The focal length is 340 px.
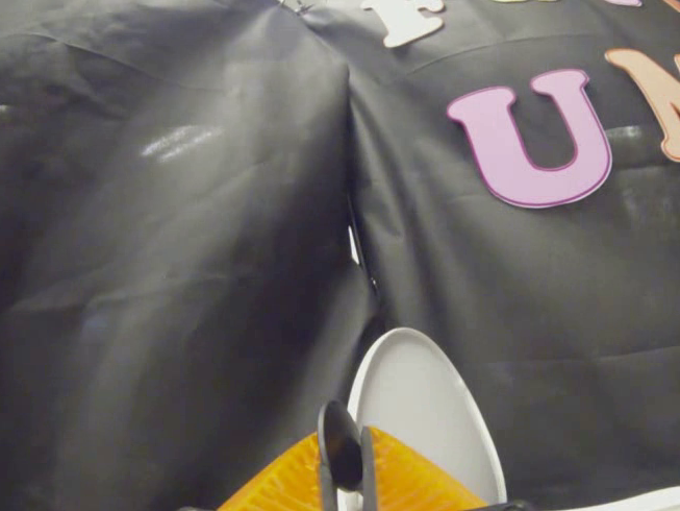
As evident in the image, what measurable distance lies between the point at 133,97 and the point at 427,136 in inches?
20.98

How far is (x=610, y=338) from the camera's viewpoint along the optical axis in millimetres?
375

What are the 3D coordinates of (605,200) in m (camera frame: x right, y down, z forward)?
(0.422, -0.112, 0.406)

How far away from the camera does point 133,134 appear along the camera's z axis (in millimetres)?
380

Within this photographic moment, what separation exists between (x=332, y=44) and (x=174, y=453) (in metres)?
1.130

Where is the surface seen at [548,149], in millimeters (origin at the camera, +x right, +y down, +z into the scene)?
(352, -217, 468)

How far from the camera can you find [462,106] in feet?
1.850

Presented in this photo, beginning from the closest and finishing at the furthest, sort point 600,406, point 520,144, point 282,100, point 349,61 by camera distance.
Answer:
point 600,406
point 520,144
point 282,100
point 349,61

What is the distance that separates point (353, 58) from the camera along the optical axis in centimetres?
75.9

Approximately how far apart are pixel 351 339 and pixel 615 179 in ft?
1.759

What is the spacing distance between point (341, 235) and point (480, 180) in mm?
270

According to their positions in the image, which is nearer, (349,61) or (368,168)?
(368,168)

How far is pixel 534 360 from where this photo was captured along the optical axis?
44.1 centimetres

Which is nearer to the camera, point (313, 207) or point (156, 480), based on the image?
point (156, 480)

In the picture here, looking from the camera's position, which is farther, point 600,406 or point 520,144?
point 520,144

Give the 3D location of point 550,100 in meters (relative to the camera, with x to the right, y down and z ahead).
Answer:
(0.379, -0.340, 0.463)

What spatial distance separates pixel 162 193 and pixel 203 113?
0.193 m

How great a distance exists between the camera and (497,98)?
52.3 centimetres

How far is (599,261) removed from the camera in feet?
1.329

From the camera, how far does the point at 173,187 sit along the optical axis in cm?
39.7

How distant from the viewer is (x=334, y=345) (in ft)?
1.572

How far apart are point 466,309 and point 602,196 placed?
0.323 m

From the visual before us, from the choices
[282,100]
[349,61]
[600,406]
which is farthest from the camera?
[349,61]
